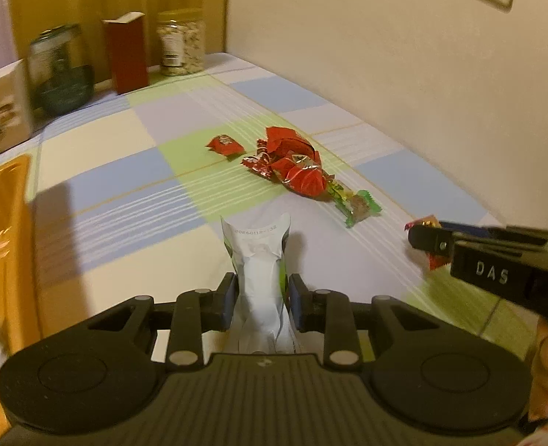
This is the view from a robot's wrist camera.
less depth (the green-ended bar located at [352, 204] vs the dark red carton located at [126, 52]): The green-ended bar.
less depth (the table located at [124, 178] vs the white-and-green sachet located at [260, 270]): The white-and-green sachet.
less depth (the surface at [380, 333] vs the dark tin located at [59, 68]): The surface at [380, 333].
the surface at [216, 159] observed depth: 29 centimeters.
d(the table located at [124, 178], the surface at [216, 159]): 11 centimeters.
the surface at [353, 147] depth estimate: 34 centimeters.
